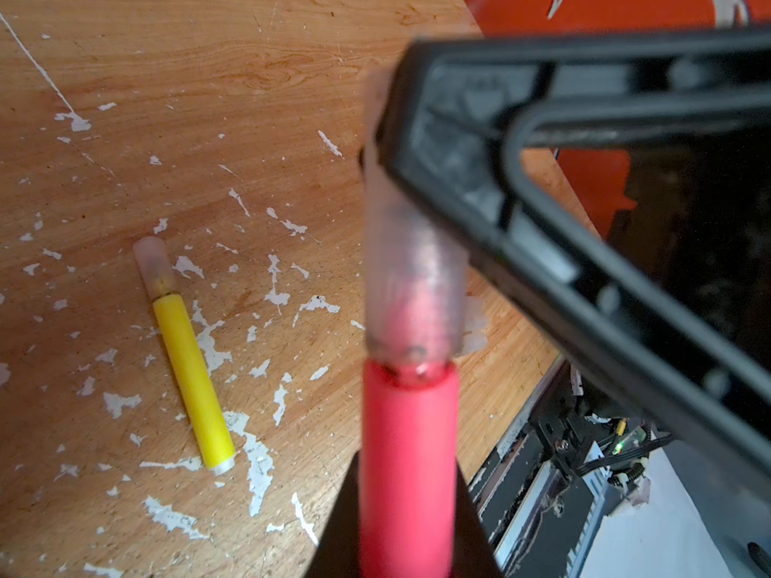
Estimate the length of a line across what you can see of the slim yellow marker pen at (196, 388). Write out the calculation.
Physical size: about 13.6 cm
Endpoints: (146, 237), (224, 471)
Apparent size = sqrt((224 - 146)^2 + (471 - 237)^2) = 247 px
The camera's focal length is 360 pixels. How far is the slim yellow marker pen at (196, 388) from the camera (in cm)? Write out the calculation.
Depth = focal length * physical size / apparent size = 360 * 13.6 / 247 = 19.8 cm
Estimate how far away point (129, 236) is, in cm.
22.0
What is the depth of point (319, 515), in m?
0.226
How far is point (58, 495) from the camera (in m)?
0.170
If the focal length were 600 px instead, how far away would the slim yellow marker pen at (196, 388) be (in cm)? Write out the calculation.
Depth = focal length * physical size / apparent size = 600 * 13.6 / 247 = 33.0 cm
